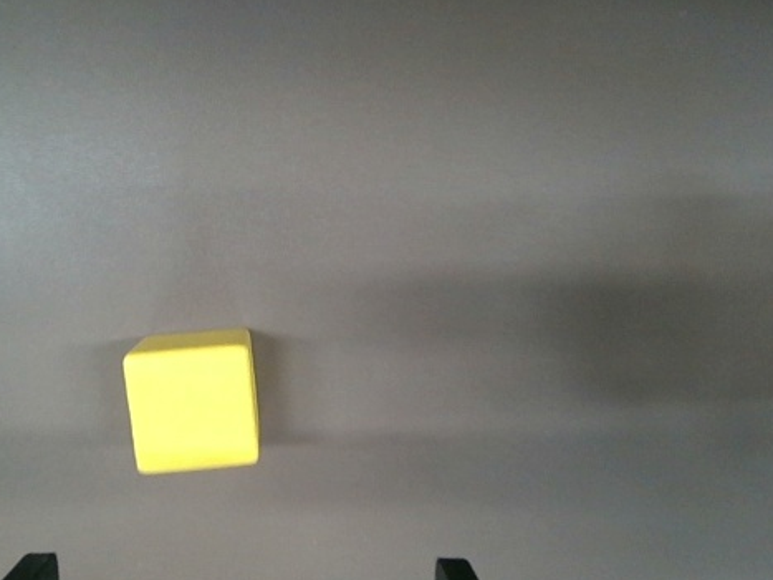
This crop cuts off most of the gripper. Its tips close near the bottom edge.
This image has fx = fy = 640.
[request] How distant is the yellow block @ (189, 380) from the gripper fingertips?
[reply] about 10.6 cm
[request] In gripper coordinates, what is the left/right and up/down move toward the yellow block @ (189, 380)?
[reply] left 3.0 cm and up 3.3 cm
